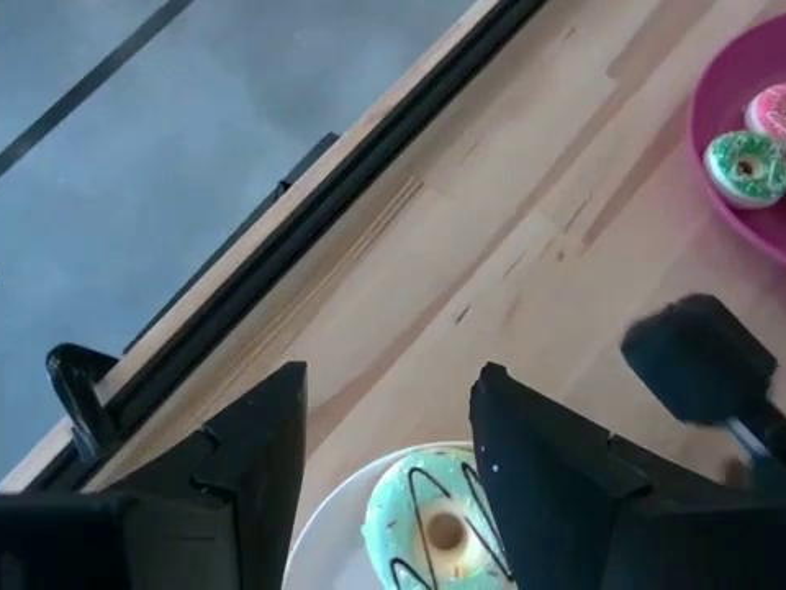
Where's the mint-iced donut at <747, 164> relative to you, gripper frame, all three ways? Use a full sentence. From the current fingertip position, the mint-iced donut at <747, 164> is reached by moving 22.7 cm to the right, 2.5 cm up and 22.8 cm forward.
